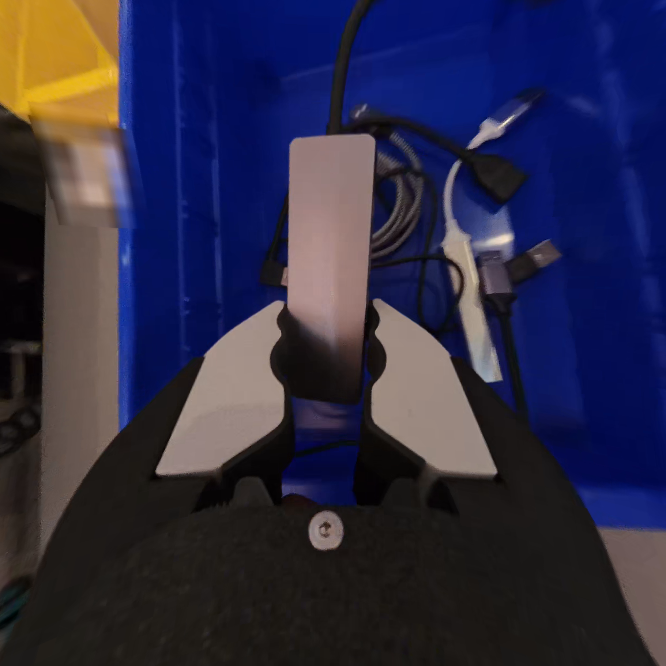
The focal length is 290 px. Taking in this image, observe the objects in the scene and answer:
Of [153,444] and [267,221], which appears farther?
[267,221]

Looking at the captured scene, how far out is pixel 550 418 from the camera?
0.552 ft

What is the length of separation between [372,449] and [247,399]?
0.113 feet

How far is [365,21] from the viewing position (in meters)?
0.181

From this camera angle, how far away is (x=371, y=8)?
0.175m

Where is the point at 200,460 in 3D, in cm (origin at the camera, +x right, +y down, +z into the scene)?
(-2.9, 2.7, 6.4)

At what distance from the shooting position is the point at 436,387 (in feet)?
0.272

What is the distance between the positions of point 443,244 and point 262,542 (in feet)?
0.579

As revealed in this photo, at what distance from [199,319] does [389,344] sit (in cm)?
9.7

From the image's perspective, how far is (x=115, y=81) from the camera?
0.607ft

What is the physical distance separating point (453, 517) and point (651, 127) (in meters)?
0.164

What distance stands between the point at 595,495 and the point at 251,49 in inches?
12.25

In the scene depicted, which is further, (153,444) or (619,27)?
(619,27)

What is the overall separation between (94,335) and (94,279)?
0.047m

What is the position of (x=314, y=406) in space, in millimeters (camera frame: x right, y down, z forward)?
(-12, 49, 197)

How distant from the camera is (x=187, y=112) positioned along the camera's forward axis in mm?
147

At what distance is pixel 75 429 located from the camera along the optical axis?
240mm

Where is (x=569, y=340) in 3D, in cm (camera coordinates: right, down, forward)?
(13.3, 0.4, 16.7)

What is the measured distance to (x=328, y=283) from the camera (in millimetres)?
113

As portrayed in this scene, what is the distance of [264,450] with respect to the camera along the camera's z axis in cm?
6.8

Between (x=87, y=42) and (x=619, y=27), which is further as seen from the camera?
(x=87, y=42)

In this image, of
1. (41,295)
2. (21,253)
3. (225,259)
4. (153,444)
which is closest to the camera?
(153,444)

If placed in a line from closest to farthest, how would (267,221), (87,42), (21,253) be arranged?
(267,221) < (87,42) < (21,253)
